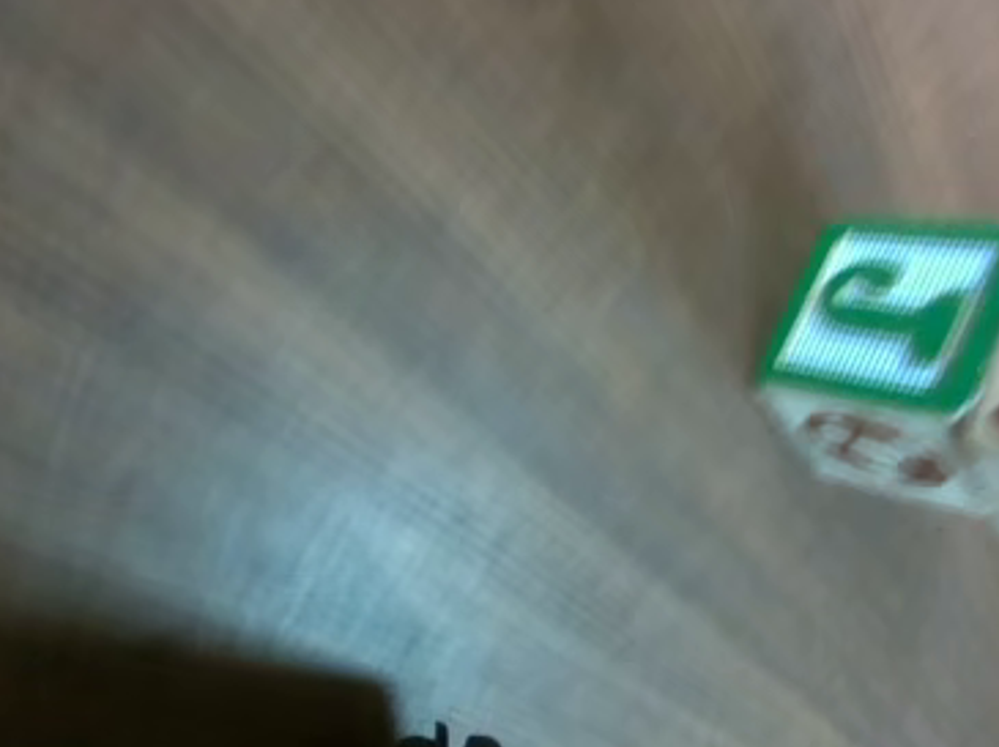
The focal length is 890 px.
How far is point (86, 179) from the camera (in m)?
0.06
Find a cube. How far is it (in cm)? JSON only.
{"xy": [871, 384], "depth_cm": 11.8}
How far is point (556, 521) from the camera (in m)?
0.11
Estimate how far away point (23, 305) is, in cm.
6.2
